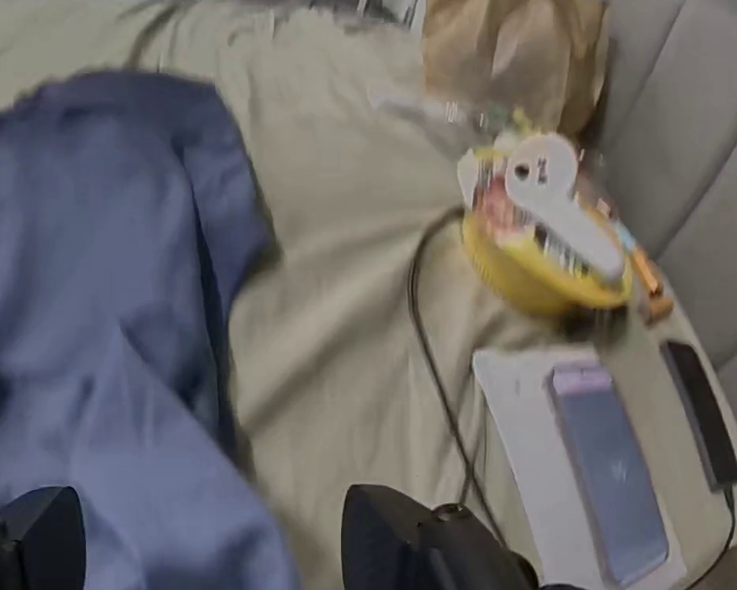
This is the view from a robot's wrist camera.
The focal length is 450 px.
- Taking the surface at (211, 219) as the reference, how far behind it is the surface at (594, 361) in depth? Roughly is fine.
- Just about 69 mm.
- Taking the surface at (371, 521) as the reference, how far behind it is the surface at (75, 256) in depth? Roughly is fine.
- Just about 133 mm.
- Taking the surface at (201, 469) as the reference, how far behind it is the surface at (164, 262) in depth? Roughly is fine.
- Just about 74 mm.
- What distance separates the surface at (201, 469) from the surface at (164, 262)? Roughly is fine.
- I get 132 mm.
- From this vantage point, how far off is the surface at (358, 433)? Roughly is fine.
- 238 mm from the camera.
